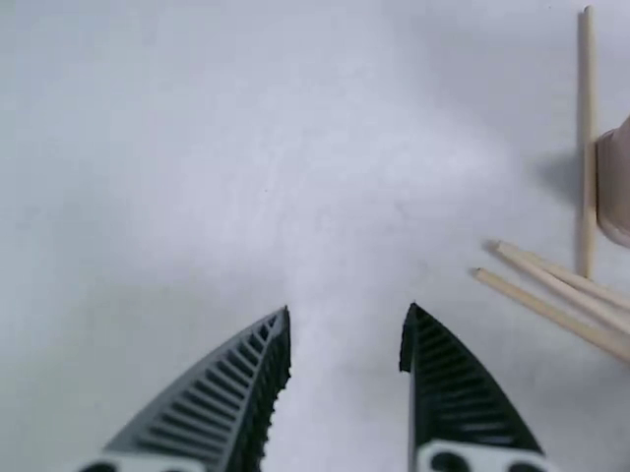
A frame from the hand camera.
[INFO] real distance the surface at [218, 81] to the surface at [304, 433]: 16.6 cm
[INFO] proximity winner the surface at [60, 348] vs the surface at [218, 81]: the surface at [60, 348]
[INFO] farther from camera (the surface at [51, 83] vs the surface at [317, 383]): the surface at [51, 83]
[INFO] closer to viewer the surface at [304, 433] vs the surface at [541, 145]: the surface at [304, 433]
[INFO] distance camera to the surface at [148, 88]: 22.1 cm
